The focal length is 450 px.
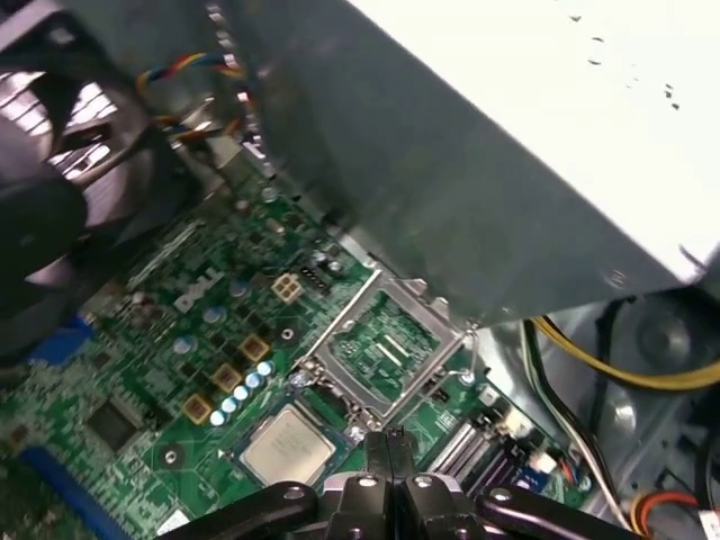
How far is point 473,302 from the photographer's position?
171mm

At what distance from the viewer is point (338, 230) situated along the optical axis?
0.23m

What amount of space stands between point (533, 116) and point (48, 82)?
10.6cm

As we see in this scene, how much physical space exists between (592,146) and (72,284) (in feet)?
0.55

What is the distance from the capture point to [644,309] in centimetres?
23.6

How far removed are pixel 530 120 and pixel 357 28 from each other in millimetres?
40

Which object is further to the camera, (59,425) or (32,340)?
(59,425)

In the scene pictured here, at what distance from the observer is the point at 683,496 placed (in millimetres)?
176

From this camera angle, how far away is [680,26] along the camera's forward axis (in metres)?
0.09

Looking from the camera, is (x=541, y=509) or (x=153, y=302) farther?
(x=153, y=302)

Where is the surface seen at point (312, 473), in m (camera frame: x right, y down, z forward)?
(-0.021, 0.088, 0.196)

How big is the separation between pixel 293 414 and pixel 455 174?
13.6cm

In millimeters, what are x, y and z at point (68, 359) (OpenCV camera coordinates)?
(-135, 39, 204)

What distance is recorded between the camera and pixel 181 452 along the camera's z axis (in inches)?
7.85

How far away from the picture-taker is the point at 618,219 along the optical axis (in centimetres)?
8.1

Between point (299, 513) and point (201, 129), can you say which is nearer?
point (299, 513)

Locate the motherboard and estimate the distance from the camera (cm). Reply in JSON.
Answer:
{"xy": [170, 338], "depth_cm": 20.9}

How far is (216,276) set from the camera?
0.22 m
